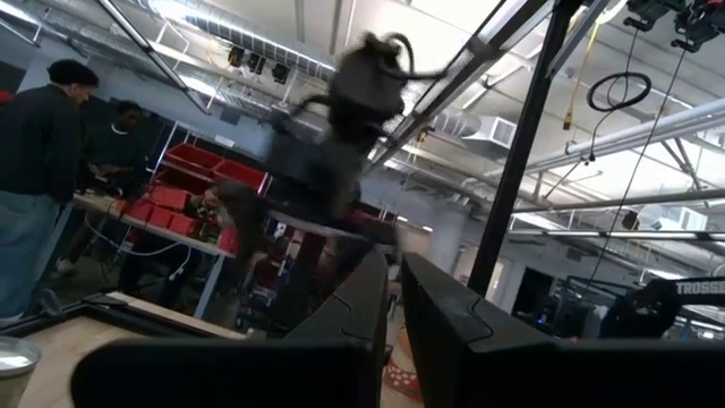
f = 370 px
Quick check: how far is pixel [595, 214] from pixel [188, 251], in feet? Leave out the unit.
14.5
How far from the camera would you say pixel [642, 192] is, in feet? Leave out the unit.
12.1
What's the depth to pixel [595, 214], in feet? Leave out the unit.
14.3
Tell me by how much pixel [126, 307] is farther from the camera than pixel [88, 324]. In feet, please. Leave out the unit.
0.3
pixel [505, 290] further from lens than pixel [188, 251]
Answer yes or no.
Yes
